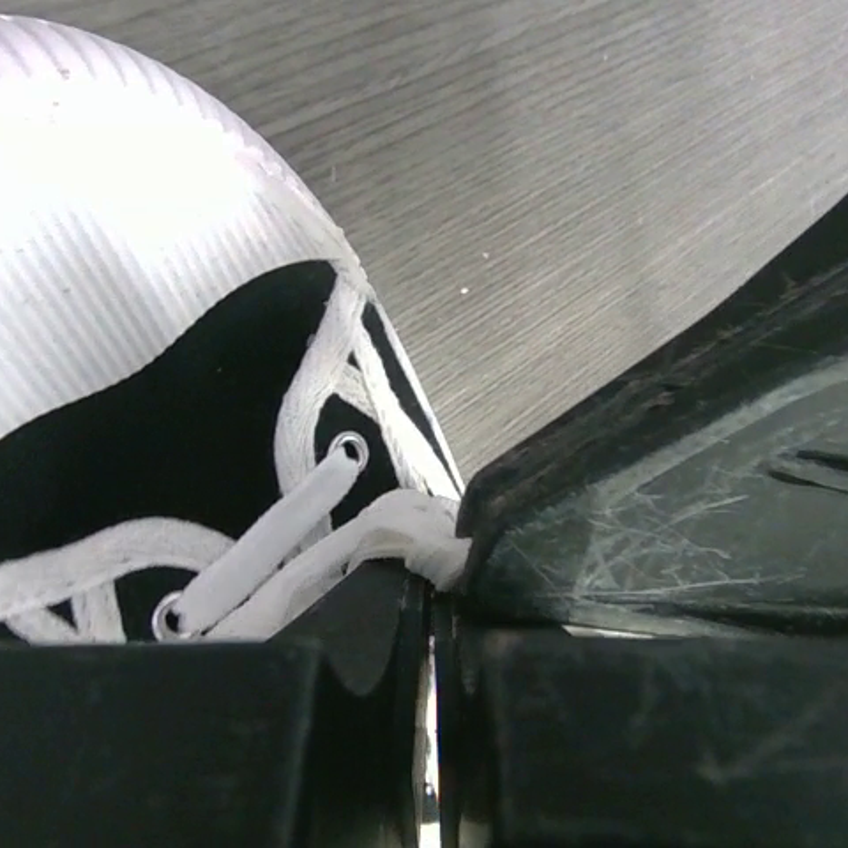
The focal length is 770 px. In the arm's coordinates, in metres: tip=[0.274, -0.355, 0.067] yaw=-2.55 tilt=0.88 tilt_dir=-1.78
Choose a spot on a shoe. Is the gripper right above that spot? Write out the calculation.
Shoe: at (75, 370)
Going straight down, the gripper lands at: (290, 454)
Gap right in the picture ~ -0.057 m
Gap up in the picture ~ 0.037 m
Picture right, in the arm's axes = (cos(yaw), sin(yaw)) = (cos(-2.55), sin(-2.55)) = (-0.830, -0.558)
Picture up, in the arm's axes = (-sin(yaw), cos(yaw)) = (0.558, -0.830)
Move = gap right * picture right + gap up * picture up = -0.057 * (-0.830, -0.558) + 0.037 * (0.558, -0.830) = (0.068, 0.001) m
New position = tip + move = (0.274, -0.355) + (0.068, 0.001) = (0.342, -0.354) m
Distance to move = sqrt(0.068**2 + 0.001**2) = 0.068 m
Lined up (within 0.02 m)? 0.068 >= 0.02, so no
